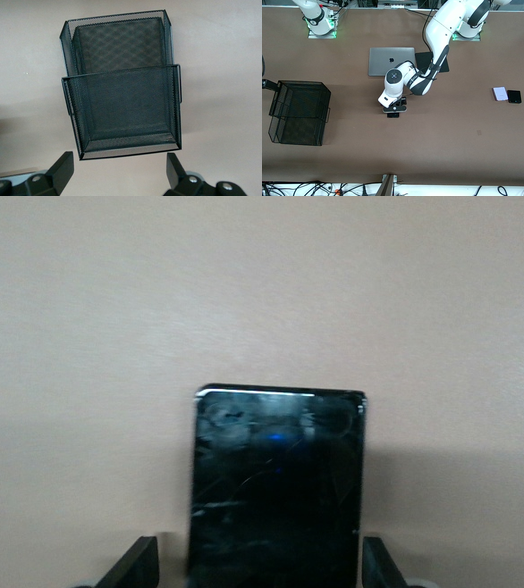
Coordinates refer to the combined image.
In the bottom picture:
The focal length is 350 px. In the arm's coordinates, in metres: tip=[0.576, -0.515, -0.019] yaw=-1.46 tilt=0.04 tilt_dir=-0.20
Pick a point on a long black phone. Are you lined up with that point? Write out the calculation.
Long black phone: at (277, 491)
Where the gripper would land: (261, 544)
Gap right in the picture ≈ 0.010 m
Gap up in the picture ≈ 0.031 m
Picture right, in the arm's axes = (cos(yaw), sin(yaw)) = (cos(-1.46), sin(-1.46)) = (0.111, -0.994)
Picture up, in the arm's axes = (-sin(yaw), cos(yaw)) = (0.994, 0.111)
Move = gap right × picture right + gap up × picture up = 0.010 × (0.111, -0.994) + 0.031 × (0.994, 0.111) = (0.032, -0.006) m
New position = tip + move = (0.576, -0.515) + (0.032, -0.006) = (0.608, -0.521) m
Distance to move = √(0.032² + (-0.006)²) = 0.033 m
Lined up (within 0.02 m)? 0.033 ≥ 0.02, so no
